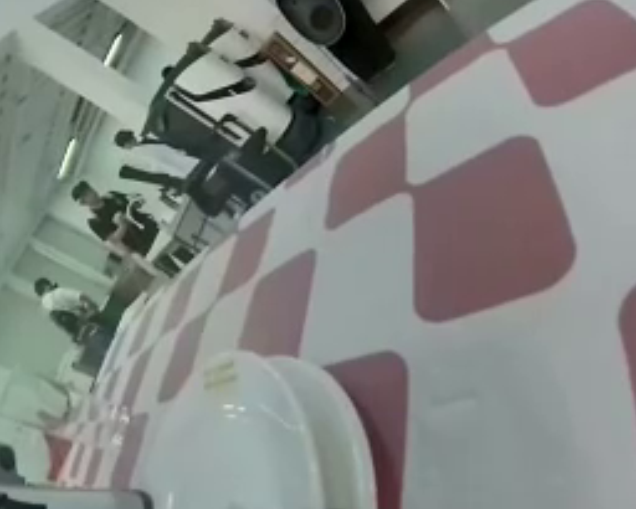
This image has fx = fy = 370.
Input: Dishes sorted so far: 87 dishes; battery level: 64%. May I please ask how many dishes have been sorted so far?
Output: 87 dishes sorted.
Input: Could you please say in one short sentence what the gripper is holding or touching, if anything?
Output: The gripper does not appear to be holding anything that can be seen in this view.
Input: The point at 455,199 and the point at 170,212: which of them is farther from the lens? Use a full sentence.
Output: In this photo, of the point at 455,199 and the point at 170,212, the more distant one is the point at 170,212.
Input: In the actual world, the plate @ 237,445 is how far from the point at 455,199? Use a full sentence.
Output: The straight-line distance between the plate @ 237,445 and the point at 455,199 is 14.6 cm.
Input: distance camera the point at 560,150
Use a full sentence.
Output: Seen from the camera, the point at 560,150 lies at a depth of 13.6 cm.
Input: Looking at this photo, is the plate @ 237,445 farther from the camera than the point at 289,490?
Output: Yep.
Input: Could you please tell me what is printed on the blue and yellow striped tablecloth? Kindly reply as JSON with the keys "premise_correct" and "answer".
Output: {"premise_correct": false, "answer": "The table covering is not blue and yellow striped; it has a red and white checkered pattern."}
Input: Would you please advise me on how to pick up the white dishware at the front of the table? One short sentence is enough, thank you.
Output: Please grip it gently by the rim and keep it level, as it may be breakable.
